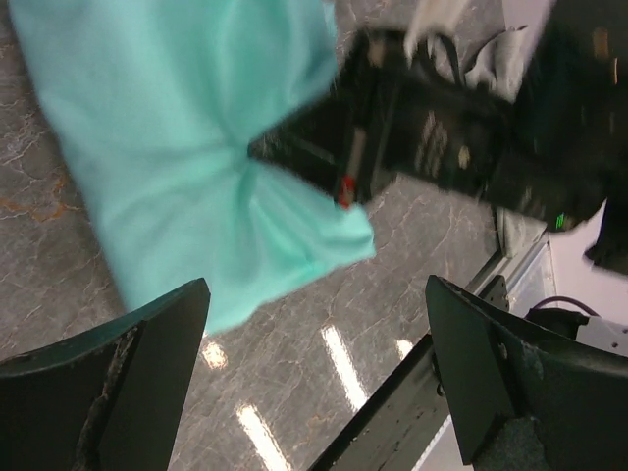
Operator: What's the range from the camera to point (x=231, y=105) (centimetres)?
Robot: Close to 25 centimetres.
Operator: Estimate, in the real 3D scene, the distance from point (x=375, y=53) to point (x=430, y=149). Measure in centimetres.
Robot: 5 centimetres
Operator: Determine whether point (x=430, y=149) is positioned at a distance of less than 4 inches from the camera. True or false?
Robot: false
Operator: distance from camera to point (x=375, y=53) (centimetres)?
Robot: Roughly 19 centimetres.
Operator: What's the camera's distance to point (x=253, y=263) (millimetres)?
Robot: Estimated at 250 millimetres.
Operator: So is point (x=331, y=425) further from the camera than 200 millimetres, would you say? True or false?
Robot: true
